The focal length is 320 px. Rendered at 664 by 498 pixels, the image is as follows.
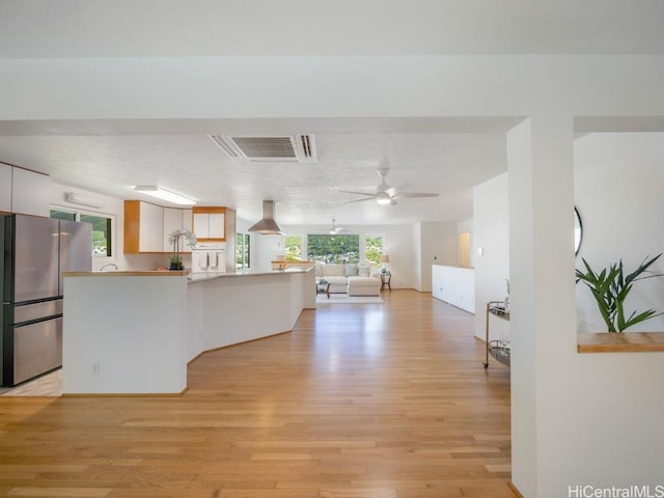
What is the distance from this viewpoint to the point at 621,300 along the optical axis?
2.13m

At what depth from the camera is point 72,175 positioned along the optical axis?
402 centimetres

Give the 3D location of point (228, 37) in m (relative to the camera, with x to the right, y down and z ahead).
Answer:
(-0.49, -1.01, 1.51)

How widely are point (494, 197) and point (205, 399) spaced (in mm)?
4211

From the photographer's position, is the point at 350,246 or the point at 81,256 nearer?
the point at 81,256

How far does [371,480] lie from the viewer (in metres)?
1.76

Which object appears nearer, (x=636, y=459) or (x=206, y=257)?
(x=636, y=459)

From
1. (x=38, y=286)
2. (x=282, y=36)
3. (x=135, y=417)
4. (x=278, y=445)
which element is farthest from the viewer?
(x=38, y=286)

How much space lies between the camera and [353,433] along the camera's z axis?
2215mm

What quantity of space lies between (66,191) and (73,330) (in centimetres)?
276

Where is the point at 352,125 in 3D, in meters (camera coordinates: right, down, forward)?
(0.11, -0.69, 1.74)

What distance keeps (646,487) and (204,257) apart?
21.8ft

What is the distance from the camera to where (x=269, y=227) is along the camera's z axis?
5.83m

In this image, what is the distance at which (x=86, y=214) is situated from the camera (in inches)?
200

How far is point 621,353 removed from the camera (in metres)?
1.60

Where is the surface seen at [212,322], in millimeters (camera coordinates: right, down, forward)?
(-1562, 953, 4113)

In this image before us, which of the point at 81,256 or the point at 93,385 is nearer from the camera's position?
the point at 93,385

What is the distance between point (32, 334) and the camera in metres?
3.29

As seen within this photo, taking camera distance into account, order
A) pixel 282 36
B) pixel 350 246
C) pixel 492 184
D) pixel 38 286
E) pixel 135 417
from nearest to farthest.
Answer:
pixel 282 36 < pixel 135 417 < pixel 38 286 < pixel 492 184 < pixel 350 246

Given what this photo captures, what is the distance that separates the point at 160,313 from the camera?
288cm

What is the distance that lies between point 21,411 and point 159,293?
136 cm

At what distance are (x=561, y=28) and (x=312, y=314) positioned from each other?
582 cm

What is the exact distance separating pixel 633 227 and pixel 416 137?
179 cm
